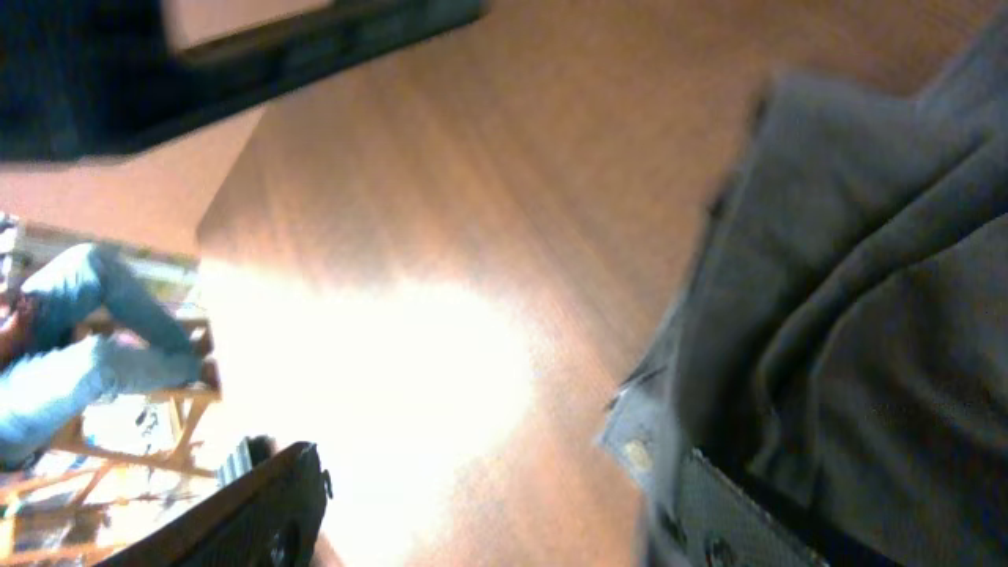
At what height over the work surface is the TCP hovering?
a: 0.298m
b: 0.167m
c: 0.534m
b
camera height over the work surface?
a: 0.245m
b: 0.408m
a
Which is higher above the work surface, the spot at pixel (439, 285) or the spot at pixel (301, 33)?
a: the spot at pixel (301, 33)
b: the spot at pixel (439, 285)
a
